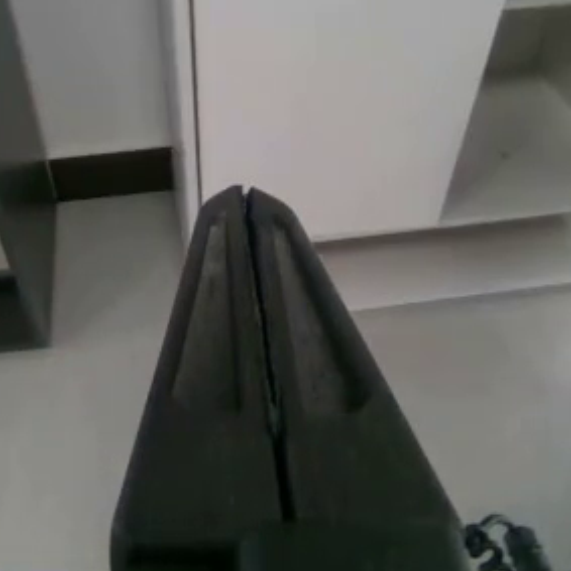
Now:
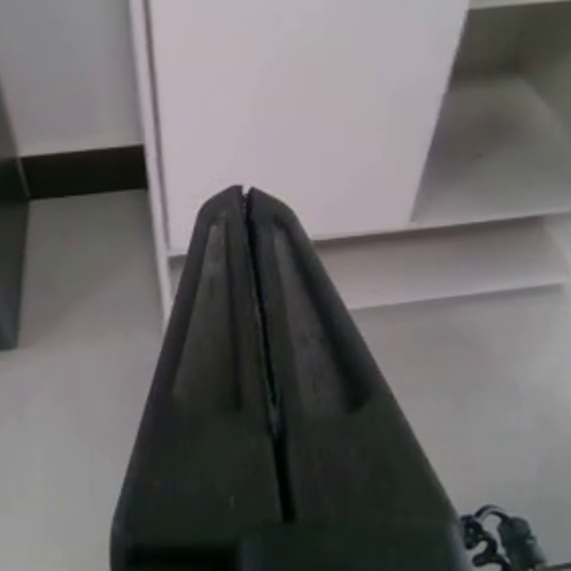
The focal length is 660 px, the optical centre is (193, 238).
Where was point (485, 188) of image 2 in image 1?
[511, 187]
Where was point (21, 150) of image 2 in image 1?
[49, 153]
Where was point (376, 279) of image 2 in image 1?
[403, 277]
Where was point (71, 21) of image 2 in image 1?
[102, 25]
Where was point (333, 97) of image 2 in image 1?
[367, 98]
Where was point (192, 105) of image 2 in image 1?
[230, 106]
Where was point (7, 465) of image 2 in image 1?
[43, 460]
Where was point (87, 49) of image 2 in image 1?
[117, 53]
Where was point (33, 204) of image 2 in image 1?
[60, 206]
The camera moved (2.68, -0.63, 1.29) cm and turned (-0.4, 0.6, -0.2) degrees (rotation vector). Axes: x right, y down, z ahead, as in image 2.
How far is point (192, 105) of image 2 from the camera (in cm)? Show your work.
Match in image 1: (230, 106)
Lens distortion: small
Corrected for the turn = (230, 106) rotated by (0.4, -0.6, 0.2) degrees = (224, 101)
Disparity in x = 224 − 192 = 32 px
Pixels from centre = 224 − 193 = 31 px
Depth = (focal length × move right − pixels from centre × move ahead) ÷ disparity = (660 × 2.68 − 31 × 1.29) ÷ 32 = (1768.8 − 39.99) ÷ 32 = 1728.81 ÷ 32 = 54.0 cm
